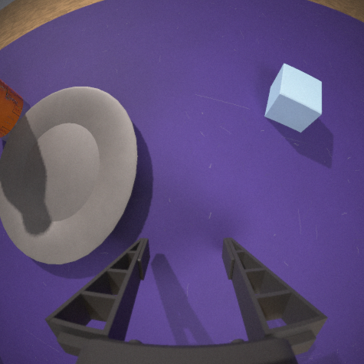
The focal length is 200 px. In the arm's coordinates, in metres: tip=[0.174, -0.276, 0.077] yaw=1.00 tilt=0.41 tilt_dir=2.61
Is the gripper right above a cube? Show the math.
Cube: pixel (294, 99)
Spot straight below the gripper: (186, 246)
Gap right in the picture ≈ 0.089 m
Gap up in the picture ≈ 0.112 m
Picture right, in the arm's axes = (cos(yaw), sin(yaw)) = (cos(1.00), sin(1.00)) = (0.540, 0.841)
Picture up, in the arm's axes = (-sin(yaw), cos(yaw)) = (-0.841, 0.540)
Move = gap right * picture right + gap up * picture up = 0.089 * (0.540, 0.841) + 0.112 * (-0.841, 0.540) = (-0.046, 0.135) m
Target = tip + move = (0.174, -0.276) + (-0.046, 0.135) = (0.128, -0.141) m
Length of the move = sqrt((-0.046)^2 + 0.135^2) = 0.143 m
Lined up (within 0.02 m)? 0.143 >= 0.02, so no
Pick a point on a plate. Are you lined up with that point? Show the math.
Plate: pixel (66, 174)
Spot straight below the gripper: (186, 246)
Gap right in the picture ≈ -0.109 m
Gap up in the picture ≈ 0.061 m
Picture right, in the arm's axes = (cos(yaw), sin(yaw)) = (cos(1.00), sin(1.00)) = (0.540, 0.841)
Picture up, in the arm's axes = (-sin(yaw), cos(yaw)) = (-0.841, 0.540)
Move = gap right * picture right + gap up * picture up = -0.109 * (0.540, 0.841) + 0.061 * (-0.841, 0.540) = (-0.110, -0.059) m
Target = tip + move = (0.174, -0.276) + (-0.110, -0.059) = (0.064, -0.335) m
Length of the move = sqrt((-0.110)^2 + (-0.059)^2) = 0.125 m
Lined up (within 0.02 m)? 0.125 >= 0.02, so no
